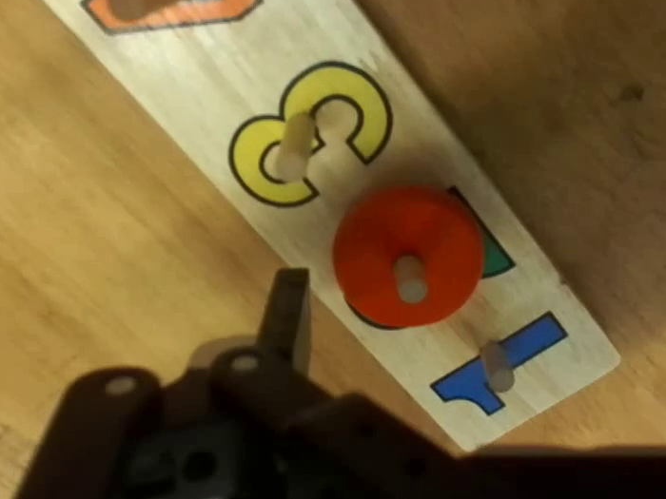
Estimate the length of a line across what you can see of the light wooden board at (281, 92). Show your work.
Real size ≈ 5.7 cm
Edge pixels: (199, 169), (365, 16)
Size in the image = √((365 - 199)² + (169 - 16)²) = 226 px
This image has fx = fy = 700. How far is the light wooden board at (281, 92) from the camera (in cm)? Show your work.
Distance from the camera = focal length × real size / size in the image = 700 × 5.7 / 226 = 17.7 cm
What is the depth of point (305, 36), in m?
0.17
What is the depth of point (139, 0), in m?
0.15
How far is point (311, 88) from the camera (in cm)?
17.0
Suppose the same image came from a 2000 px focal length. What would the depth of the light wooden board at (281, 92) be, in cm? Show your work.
Distance from the camera = focal length × real size / size in the image = 2000 × 5.7 / 226 = 50.4 cm
